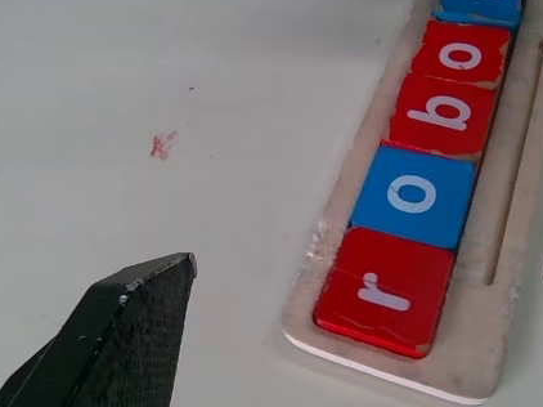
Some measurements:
is the camera less than 3.3 inches away from the spot at pixel x=521, y=195
(yes/no) No.
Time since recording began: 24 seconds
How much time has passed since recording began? 24 seconds have passed since recording began.
depth of the tray @ x=528, y=180
Report lengths in inches. No need to be exact. 6 inches.
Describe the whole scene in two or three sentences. A light wooden tray holding a row of red and blue lettered tiles rests on a pale, slightly marked surface. The tiles carry white lowercase letters, and a reddish smudge is visible on the surface to the left. A dark, angular gripper finger reaches in from the lower left corner.
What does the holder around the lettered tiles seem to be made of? Light-coloured wood
What's the z-distance of the blocks @ x=432, y=142 from the camera? Report lengths in inches. No need to be exact. 6 inches.
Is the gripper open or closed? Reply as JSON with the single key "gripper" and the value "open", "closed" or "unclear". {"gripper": "unclear"}
